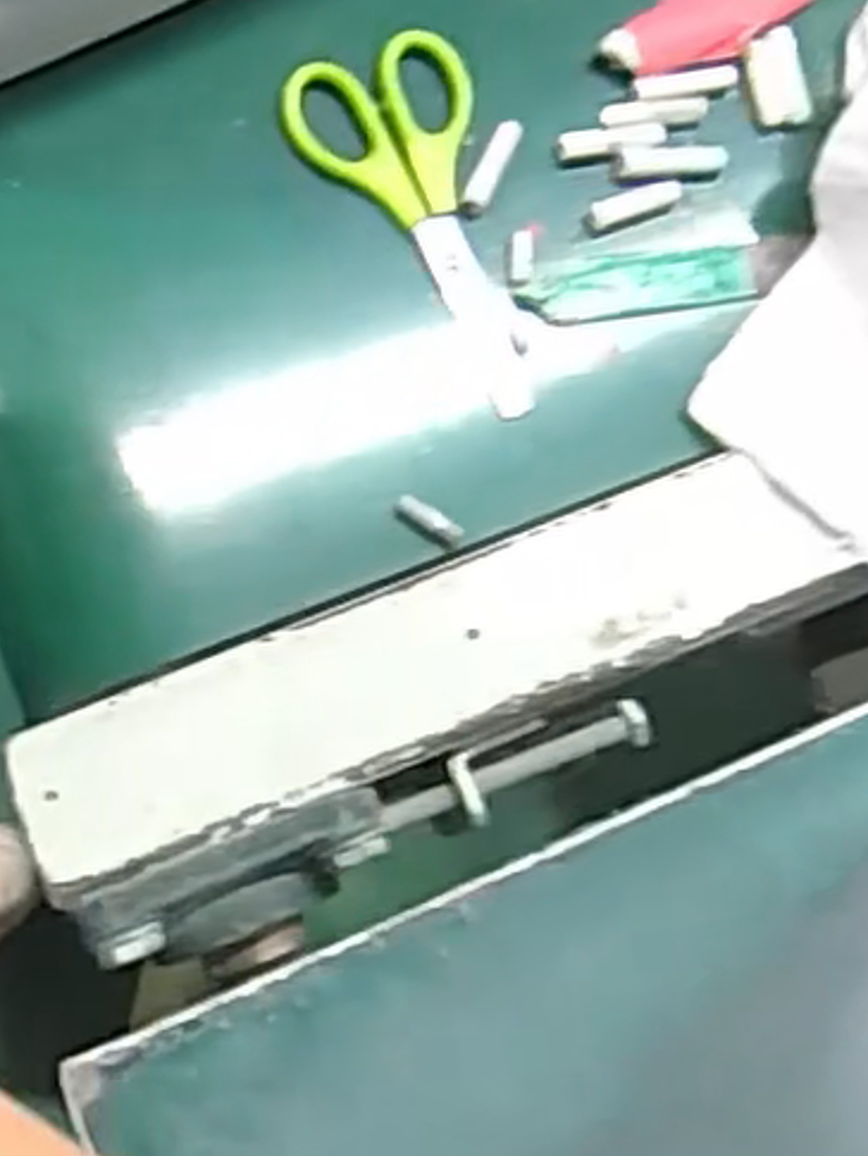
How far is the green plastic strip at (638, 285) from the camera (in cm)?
48.8
